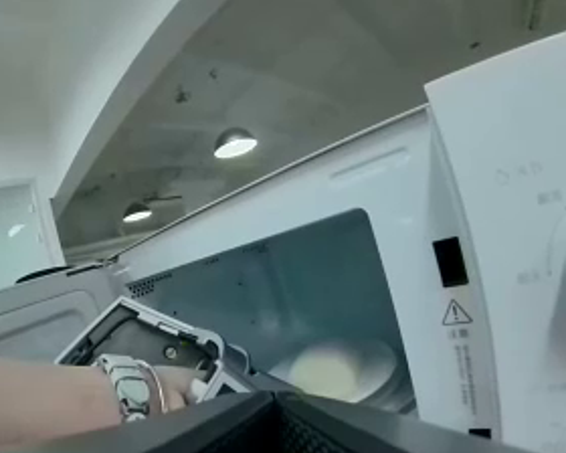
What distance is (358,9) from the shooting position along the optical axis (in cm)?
291.4

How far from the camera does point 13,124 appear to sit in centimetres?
253.1

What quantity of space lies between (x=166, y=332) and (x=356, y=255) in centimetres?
29.8

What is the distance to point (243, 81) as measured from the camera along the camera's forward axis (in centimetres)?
363.0

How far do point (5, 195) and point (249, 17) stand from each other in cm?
302.9

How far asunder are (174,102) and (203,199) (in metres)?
2.300

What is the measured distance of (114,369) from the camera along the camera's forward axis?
13.7 centimetres

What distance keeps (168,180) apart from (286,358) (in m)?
5.385

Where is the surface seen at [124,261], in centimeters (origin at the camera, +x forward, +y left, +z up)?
(29.9, 16.8, -3.6)

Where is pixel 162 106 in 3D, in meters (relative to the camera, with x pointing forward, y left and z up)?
(3.608, 1.514, 1.538)

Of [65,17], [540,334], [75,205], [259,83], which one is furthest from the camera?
[75,205]

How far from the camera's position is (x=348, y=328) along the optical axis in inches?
17.64

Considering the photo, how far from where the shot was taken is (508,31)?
133.55 inches

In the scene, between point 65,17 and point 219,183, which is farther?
point 219,183

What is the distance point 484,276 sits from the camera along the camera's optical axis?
0.305ft

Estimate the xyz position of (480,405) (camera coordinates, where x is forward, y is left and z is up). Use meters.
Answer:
(0.122, -0.099, -0.088)

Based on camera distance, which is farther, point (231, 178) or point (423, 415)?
point (231, 178)

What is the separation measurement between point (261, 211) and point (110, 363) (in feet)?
0.400

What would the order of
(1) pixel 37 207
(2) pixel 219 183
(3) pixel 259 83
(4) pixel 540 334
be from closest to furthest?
1. (4) pixel 540 334
2. (1) pixel 37 207
3. (3) pixel 259 83
4. (2) pixel 219 183

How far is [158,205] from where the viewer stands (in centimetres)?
523.8

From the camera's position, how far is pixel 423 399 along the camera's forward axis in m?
0.140

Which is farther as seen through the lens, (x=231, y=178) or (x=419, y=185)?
(x=231, y=178)

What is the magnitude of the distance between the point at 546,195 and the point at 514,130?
23 millimetres
